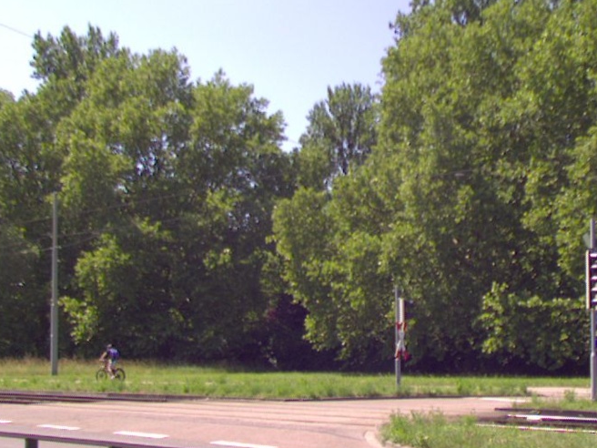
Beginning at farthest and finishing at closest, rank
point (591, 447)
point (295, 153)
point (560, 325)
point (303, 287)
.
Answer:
1. point (295, 153)
2. point (303, 287)
3. point (560, 325)
4. point (591, 447)

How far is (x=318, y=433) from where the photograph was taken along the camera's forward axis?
1703 centimetres

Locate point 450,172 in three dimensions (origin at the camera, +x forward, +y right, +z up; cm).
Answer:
(4644, 773, 252)

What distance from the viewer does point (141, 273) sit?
198ft

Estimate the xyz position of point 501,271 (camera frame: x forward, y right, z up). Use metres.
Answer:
(46.39, 10.47, -2.37)

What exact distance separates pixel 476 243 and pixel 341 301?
9.66 metres

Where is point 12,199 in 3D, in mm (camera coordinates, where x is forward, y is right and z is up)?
(67041, -20682, 1555)

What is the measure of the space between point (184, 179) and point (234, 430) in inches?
2192

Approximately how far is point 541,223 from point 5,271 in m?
38.2

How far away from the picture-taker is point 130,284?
2385 inches

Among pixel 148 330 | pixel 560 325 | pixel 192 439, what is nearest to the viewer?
pixel 192 439

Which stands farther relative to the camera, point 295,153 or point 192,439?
point 295,153

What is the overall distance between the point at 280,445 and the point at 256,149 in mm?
56392

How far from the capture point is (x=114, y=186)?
213 ft

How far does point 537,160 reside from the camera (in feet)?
151

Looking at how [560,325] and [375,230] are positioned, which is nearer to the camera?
[560,325]

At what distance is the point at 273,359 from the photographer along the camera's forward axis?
6690cm

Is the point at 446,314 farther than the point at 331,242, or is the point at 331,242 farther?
the point at 331,242

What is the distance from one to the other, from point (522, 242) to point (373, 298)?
1071cm

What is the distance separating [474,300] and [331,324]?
368 inches

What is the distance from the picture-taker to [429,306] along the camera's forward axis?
1811 inches

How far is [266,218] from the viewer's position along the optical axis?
65.2 meters

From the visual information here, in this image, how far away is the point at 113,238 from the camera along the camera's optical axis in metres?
61.9
